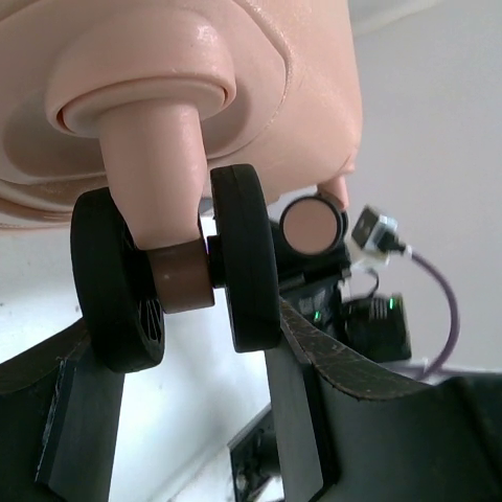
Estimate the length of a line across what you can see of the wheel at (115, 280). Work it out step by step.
Real span ≈ 1.9 cm
Endpoints: (77, 292), (150, 271)
Apparent span = √((150 - 77)² + (292 - 271)²) = 76 px
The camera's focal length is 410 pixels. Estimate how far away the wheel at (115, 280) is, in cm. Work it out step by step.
Distance = focal length · real span / apparent span = 410 · 1.9 / 76 = 10.2 cm
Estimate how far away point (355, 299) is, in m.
0.453
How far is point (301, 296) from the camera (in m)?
0.408
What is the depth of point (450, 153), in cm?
81.7
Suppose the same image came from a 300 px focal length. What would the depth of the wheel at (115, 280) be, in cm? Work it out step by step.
Distance = focal length · real span / apparent span = 300 · 1.9 / 76 = 7.5 cm
